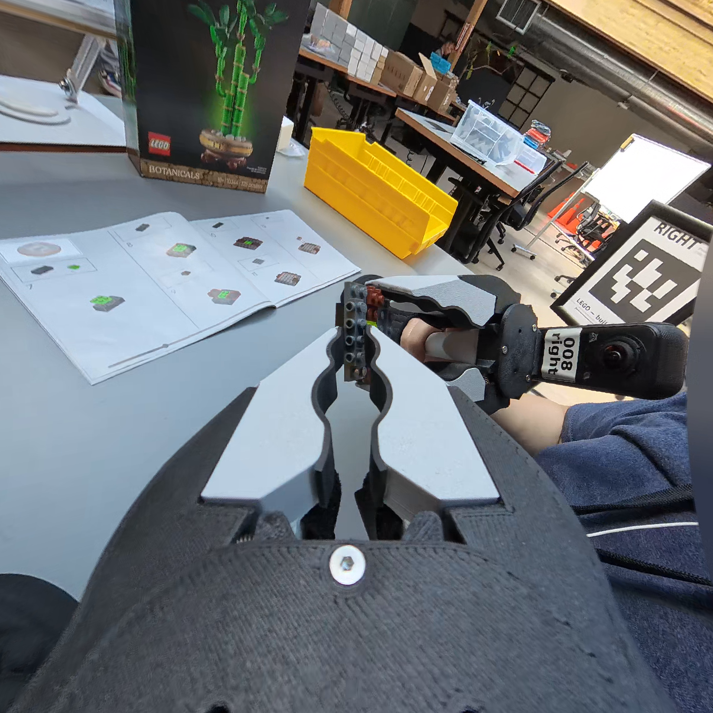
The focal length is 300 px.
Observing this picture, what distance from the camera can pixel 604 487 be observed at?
21.4 cm

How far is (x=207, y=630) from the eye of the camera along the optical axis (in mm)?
43

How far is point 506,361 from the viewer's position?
0.220 meters

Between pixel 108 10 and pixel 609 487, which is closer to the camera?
pixel 609 487

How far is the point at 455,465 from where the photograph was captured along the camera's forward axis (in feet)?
0.232

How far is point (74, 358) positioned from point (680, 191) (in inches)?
165.22

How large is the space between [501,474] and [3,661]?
0.746ft

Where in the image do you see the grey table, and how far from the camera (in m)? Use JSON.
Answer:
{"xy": [96, 424], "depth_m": 0.217}

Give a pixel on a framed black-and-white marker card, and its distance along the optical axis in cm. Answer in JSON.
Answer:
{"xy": [636, 277], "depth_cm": 69.6}

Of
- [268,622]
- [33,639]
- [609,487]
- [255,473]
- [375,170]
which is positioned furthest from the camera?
[375,170]

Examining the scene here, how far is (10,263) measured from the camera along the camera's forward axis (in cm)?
26.4

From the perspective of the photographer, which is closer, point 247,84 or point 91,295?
point 91,295

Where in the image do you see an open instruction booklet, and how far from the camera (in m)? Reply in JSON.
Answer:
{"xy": [173, 277], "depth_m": 0.325}

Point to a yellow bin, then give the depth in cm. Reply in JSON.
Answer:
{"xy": [370, 193], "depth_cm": 56.6}

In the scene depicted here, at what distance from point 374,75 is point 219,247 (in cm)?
364.0

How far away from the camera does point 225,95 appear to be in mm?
397

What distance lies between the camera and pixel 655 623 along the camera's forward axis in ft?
0.458

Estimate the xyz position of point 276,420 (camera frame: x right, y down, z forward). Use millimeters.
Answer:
(-22, 18, 83)

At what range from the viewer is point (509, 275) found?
10.972 ft

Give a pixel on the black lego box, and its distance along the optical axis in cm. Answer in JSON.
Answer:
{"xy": [208, 88], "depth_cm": 38.1}

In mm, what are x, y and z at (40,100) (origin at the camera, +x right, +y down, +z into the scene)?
(-437, -355, 414)

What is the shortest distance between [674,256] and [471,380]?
0.774 m
